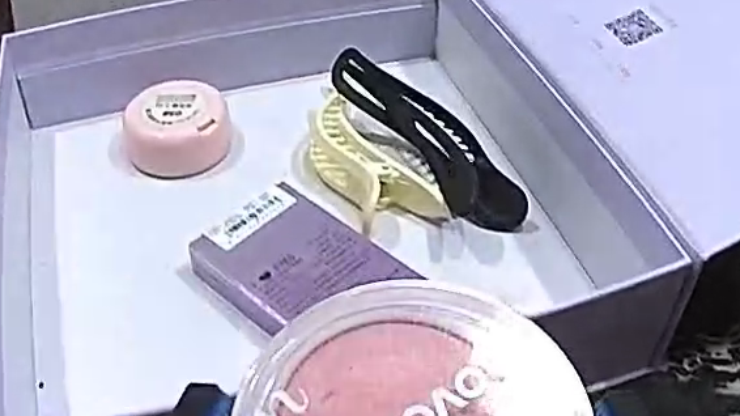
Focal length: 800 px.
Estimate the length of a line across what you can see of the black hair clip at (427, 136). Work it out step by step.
Physical size: about 11.0 cm
Opposite edges: (346, 51), (515, 228)
Size in pixels = sqrt((515 - 346)^2 + (228 - 51)^2) = 245 px
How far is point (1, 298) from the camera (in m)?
0.24
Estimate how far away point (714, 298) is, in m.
0.31
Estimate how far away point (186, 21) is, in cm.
36.7
